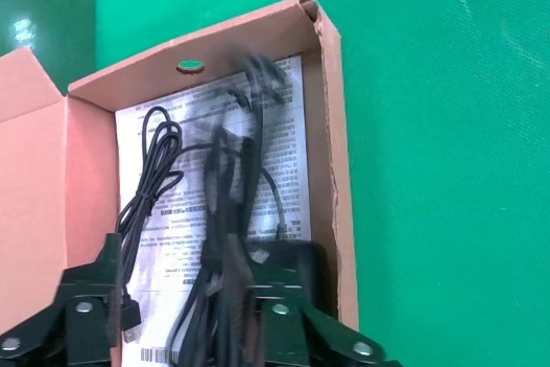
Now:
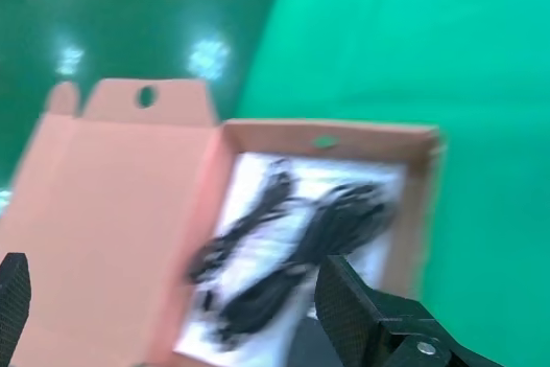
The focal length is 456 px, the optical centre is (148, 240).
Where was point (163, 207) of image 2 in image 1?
[40, 221]
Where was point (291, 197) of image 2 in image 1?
[185, 147]
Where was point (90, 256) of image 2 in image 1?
out of view
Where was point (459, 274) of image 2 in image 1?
[414, 182]
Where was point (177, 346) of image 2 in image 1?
out of view
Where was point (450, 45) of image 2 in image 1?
out of view
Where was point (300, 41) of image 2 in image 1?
out of view
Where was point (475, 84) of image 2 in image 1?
out of view
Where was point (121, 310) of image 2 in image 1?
hidden
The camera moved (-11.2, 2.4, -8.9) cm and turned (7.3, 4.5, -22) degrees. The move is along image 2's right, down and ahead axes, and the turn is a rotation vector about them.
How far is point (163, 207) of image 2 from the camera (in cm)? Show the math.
Same point in image 1: (40, 221)
Lens distortion: small
Corrected for the turn = (40, 221) rotated by (-7.3, -4.5, 22) degrees = (7, 231)
Shift in x = 7 - 163 = -156 px
Pixels from centre = 7 - 148 = -141 px
Depth = (focal length * move right - pixels from centre * move ahead) / shift = (456 * (-11.2) - (-141) * (-8.9)) / (-156) = (-5107.2 - 1254.9) / (-156) = -6362.1 / (-156) = 40.8 cm
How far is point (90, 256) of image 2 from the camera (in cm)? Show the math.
Same point in image 1: out of view, so can't triangulate
Depth by eye ≈ 42.8 cm
